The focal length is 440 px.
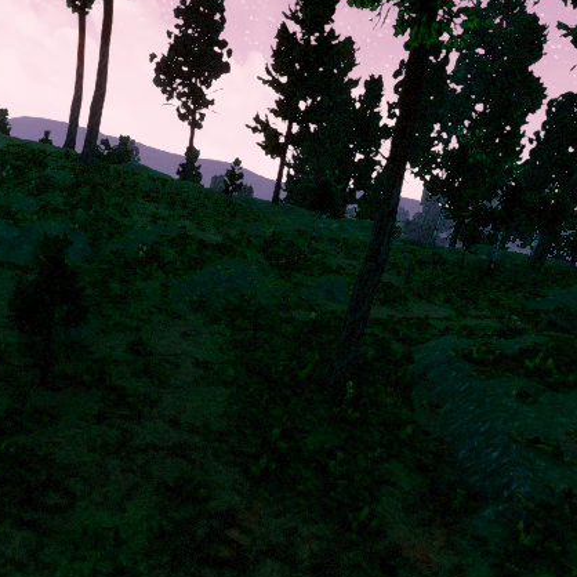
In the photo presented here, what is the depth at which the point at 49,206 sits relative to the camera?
21.1 metres

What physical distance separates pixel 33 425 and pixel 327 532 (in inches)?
241

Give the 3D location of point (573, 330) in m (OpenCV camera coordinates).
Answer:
(11.38, 1.82, 18.90)

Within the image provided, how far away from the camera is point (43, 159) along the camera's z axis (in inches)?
1172

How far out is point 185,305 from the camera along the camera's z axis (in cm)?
1786

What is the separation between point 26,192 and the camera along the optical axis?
2241cm

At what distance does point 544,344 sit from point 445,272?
1908 cm

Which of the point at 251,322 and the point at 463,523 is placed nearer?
the point at 463,523

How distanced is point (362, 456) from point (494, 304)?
1947 centimetres

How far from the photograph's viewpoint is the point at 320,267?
2445 centimetres

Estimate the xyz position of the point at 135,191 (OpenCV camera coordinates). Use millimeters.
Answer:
(-11253, -6995, 32473)

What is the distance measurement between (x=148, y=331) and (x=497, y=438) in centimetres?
1082

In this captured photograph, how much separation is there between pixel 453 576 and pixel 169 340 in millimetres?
10473

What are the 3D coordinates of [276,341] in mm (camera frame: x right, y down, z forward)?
(-458, 1926, 15543)

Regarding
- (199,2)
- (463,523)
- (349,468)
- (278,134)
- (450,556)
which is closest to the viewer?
(450,556)

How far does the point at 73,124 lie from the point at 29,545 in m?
42.1

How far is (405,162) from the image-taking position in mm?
11758

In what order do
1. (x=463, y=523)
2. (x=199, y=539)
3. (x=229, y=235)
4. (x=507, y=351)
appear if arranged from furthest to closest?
(x=229, y=235), (x=507, y=351), (x=463, y=523), (x=199, y=539)

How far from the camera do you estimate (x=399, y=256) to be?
1344 inches

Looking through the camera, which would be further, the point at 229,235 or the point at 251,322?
the point at 229,235

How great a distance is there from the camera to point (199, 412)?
10623mm

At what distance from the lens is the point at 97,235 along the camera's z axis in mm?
20210

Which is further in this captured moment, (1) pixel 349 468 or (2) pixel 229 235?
(2) pixel 229 235
